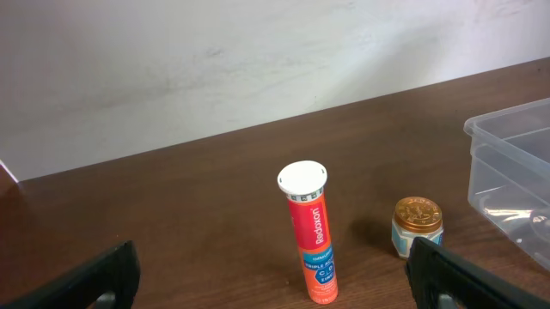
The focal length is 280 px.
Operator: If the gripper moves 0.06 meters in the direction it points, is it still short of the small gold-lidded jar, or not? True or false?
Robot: true
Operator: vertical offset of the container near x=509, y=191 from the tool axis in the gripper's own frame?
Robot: down by 0.070 meters
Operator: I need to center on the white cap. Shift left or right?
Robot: right
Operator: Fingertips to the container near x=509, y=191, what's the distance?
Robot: 0.267 meters
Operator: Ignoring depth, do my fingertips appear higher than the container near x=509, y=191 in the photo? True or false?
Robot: false
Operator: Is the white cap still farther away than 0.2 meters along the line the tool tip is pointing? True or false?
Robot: false
